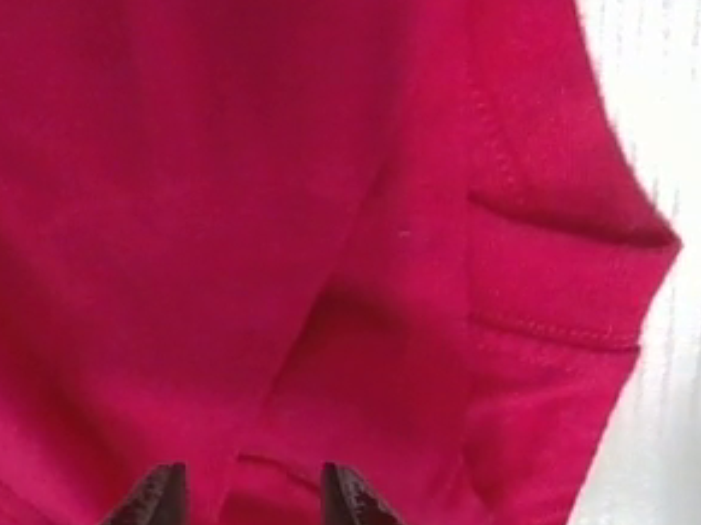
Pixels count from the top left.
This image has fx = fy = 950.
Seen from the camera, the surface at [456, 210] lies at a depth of 169 mm.
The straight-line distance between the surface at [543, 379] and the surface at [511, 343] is 9 mm.
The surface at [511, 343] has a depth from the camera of 175 mm.
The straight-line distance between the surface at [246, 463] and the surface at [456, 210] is 67 mm.
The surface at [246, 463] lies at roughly 189 mm from the camera.
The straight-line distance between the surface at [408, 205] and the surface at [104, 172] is 55 mm.
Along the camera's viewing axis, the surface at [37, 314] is 178 mm out.
